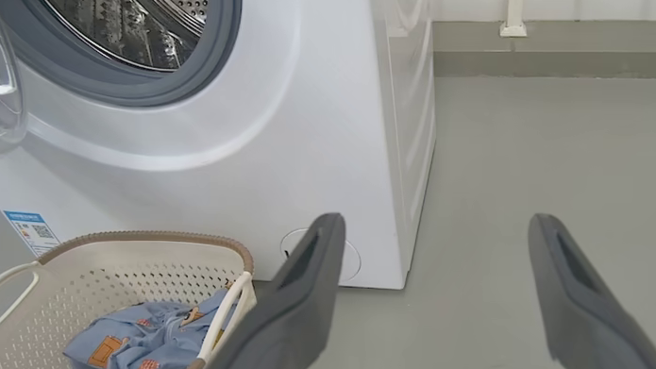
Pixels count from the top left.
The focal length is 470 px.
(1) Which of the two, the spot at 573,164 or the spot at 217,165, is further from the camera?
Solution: spot at 573,164
